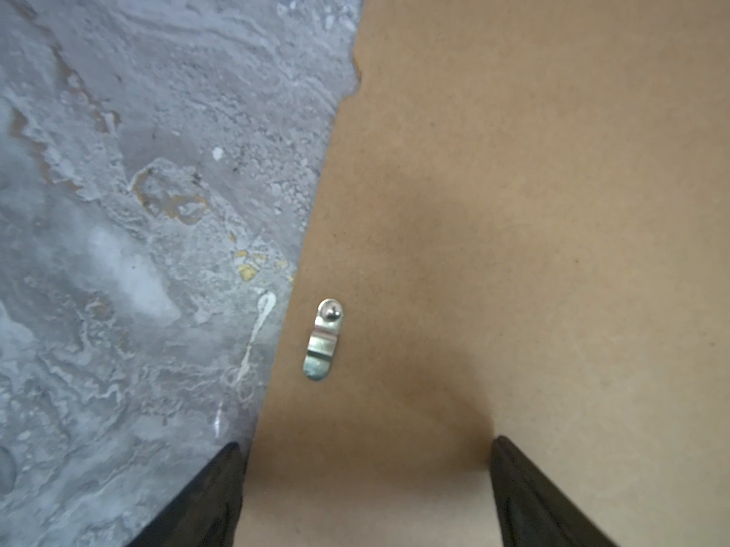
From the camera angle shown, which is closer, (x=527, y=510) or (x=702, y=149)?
(x=527, y=510)

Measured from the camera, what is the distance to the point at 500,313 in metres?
0.093

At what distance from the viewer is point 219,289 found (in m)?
0.093

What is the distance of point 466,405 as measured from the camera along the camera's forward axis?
0.095 meters

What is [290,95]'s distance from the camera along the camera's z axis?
0.090 meters

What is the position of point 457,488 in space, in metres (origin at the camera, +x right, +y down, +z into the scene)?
(0.030, 0.064, 0.096)

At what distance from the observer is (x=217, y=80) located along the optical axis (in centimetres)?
8.9

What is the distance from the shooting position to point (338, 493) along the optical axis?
0.313 ft

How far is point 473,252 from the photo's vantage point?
0.303 feet

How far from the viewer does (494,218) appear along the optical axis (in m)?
0.092

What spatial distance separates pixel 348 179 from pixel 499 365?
71 mm

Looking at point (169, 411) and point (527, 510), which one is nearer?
point (527, 510)

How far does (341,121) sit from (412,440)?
93mm

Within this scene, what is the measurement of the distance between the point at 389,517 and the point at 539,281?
0.277 ft

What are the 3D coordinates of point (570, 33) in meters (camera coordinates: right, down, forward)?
(0.061, -0.066, 0.091)

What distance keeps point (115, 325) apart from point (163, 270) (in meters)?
0.021

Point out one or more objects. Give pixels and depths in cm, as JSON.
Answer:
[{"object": "small silver metal turn clip", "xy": [323, 339], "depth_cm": 9.3}]
